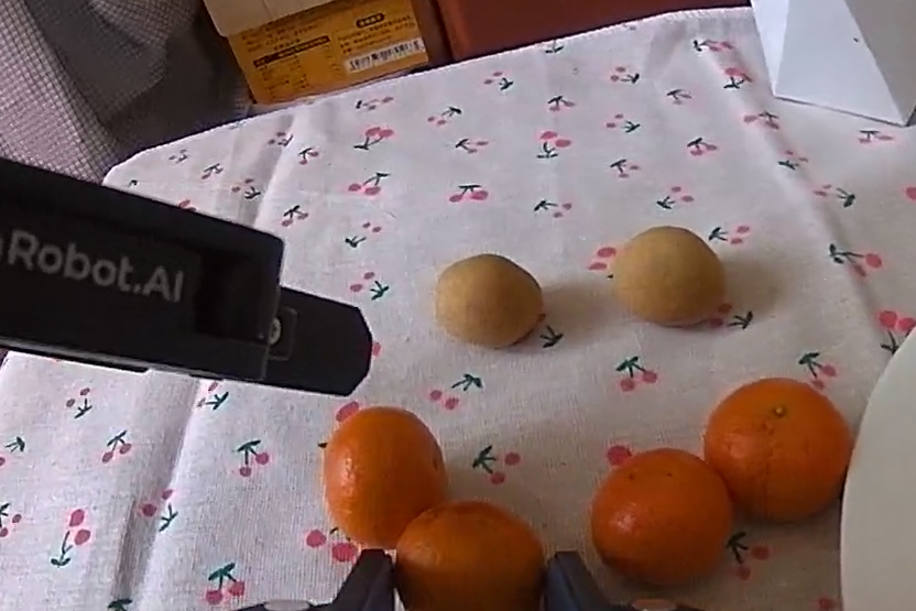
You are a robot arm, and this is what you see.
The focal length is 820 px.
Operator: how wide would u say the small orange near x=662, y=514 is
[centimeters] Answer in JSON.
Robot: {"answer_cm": 2.8}
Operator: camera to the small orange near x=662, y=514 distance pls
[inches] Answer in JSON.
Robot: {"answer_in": 6.1}
